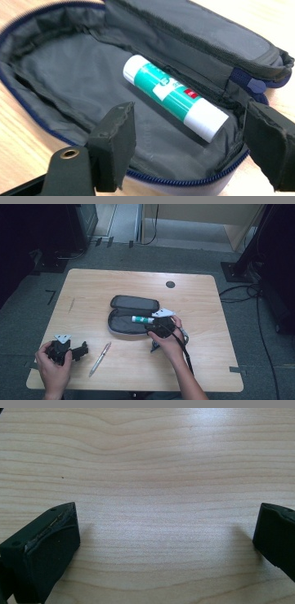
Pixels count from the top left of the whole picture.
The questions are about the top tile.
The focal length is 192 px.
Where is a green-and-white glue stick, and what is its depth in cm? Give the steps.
Pixel: (175, 97)
Edge pixels: (164, 108), (182, 84)
Span in the image = sqrt((182 - 164)^2 + (108 - 84)^2) = 30 px
Physical span ≈ 2.4 cm
Depth = focal length * physical span / span in the image = 192 * 2.4 / 30 = 15.4 cm
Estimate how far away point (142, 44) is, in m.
0.20
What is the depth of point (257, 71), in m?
0.14
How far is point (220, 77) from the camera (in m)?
0.16
